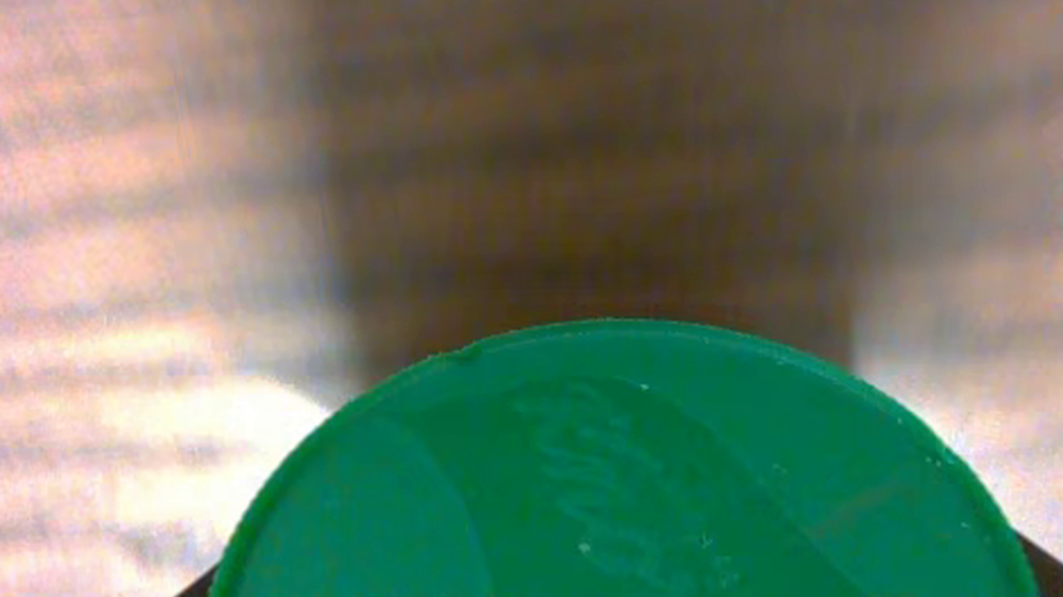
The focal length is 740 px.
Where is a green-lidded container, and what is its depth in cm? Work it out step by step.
Location: (620, 500)
Edges: (254, 502), (994, 502)
Span in pixels = 994 - 254 = 740 px
Actual span ≈ 6.2 cm
Distance from the camera = focal length · actual span / span in pixels = 740 · 6.2 / 740 = 6.2 cm
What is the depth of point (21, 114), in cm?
9.9
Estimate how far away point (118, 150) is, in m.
0.101
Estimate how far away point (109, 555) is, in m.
0.119
